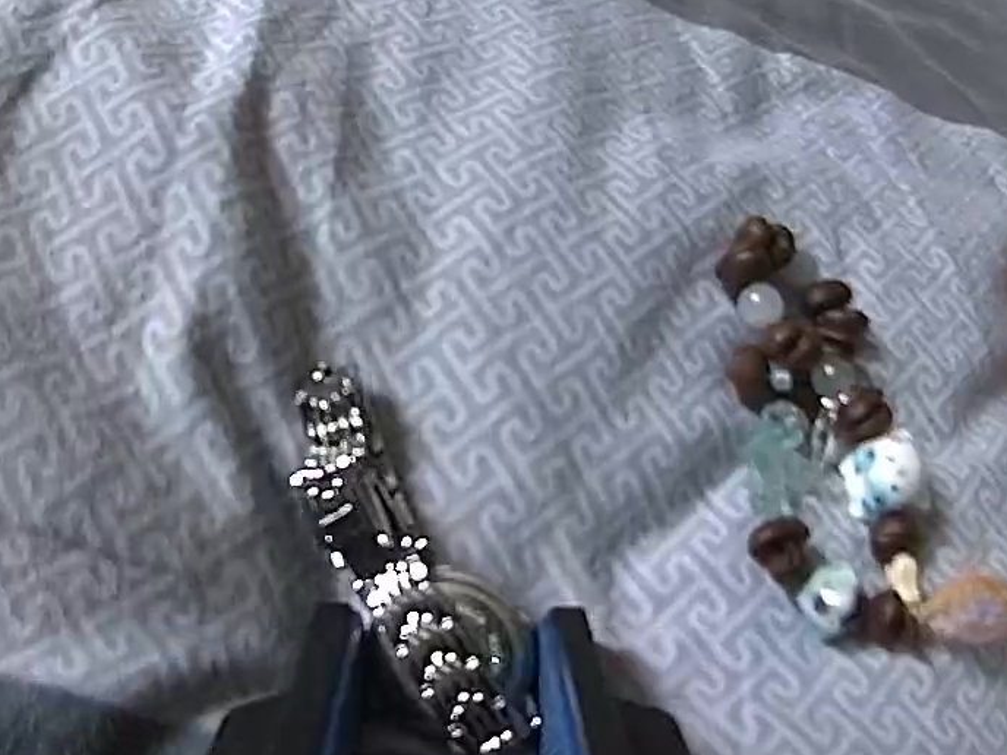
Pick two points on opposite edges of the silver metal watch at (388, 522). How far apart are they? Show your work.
Real size: about 5.7 cm
Edges: (307, 377), (518, 754)
Apparent size = sqrt((518 - 307)^2 + (754 - 377)^2) = 432 px
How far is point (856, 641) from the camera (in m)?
0.123
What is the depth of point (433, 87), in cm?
16.2
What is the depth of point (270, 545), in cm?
10.9
